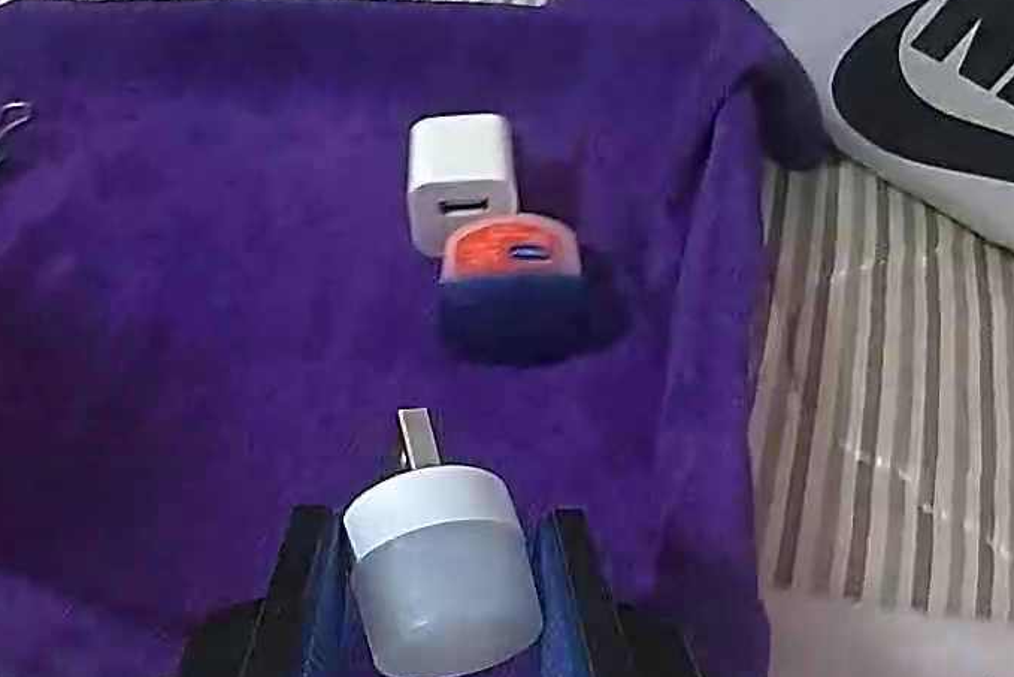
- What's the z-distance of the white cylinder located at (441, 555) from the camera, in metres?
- 0.108 metres
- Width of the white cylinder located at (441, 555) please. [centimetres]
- 2.2 centimetres
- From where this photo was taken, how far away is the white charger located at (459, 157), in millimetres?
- 233 millimetres
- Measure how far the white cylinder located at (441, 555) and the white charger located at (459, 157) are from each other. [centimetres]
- 14.2 centimetres
